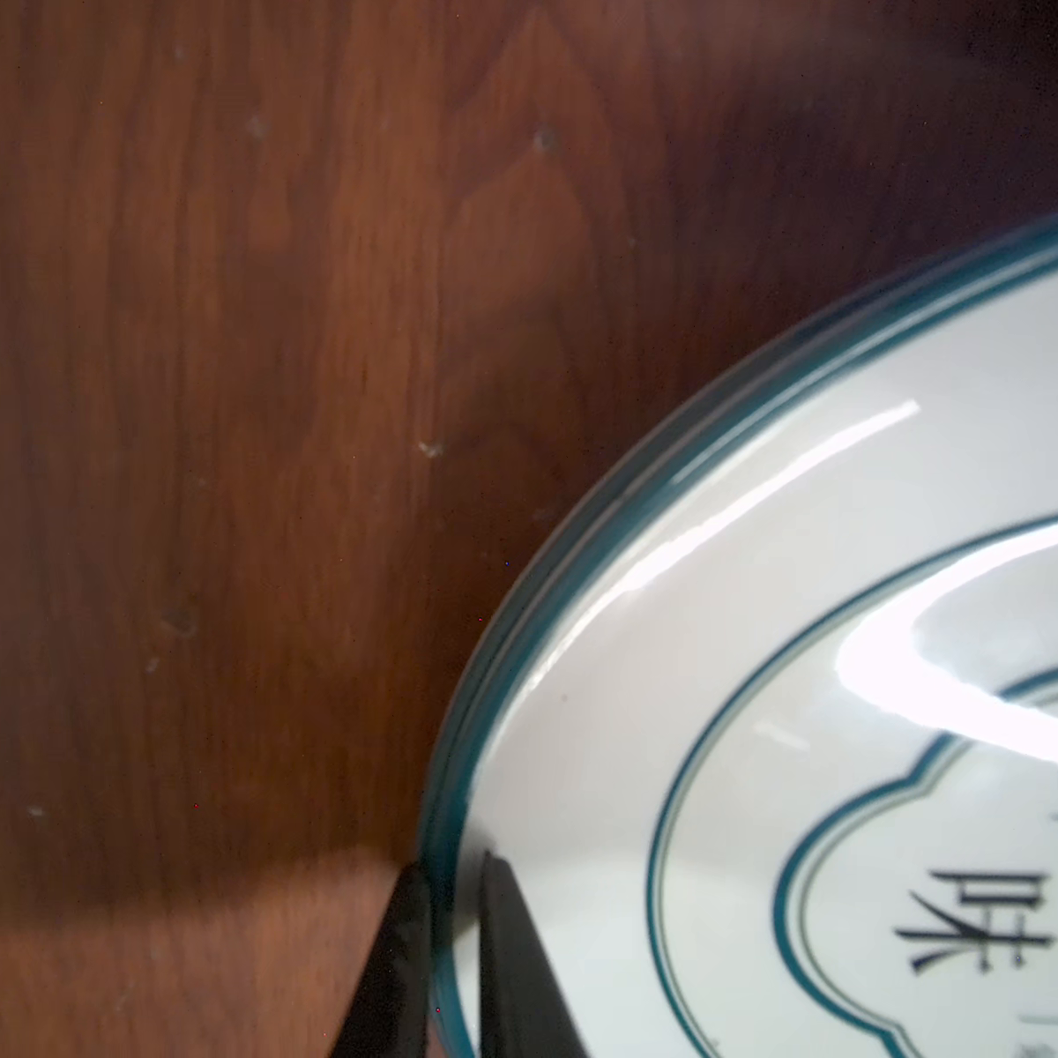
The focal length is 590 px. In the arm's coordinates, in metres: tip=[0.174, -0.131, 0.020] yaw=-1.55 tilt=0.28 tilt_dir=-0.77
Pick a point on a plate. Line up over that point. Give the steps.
Plate: at (880, 743)
Where the gripper would land: (436, 831)
Offset right in the picture ≈ 0.068 m
Offset up in the picture ≈ 0.022 m
Picture right, in the arm's axes = (cos(yaw), sin(yaw)) = (cos(-1.55), sin(-1.55)) = (0.021, -1.000)
Picture up, in the arm's axes = (-sin(yaw), cos(yaw)) = (1.000, 0.021)
Move = offset right × picture right + offset up × picture up = 0.068 × (0.021, -1.000) + 0.022 × (1.000, 0.021) = (0.023, -0.068) m
New position = tip + move = (0.174, -0.131) + (0.023, -0.068) = (0.197, -0.199) m
Distance to move = √(0.023² + (-0.068)²) = 0.072 m
Lined up before moving (within 0.02 m)? 0.072 ≥ 0.02, so no
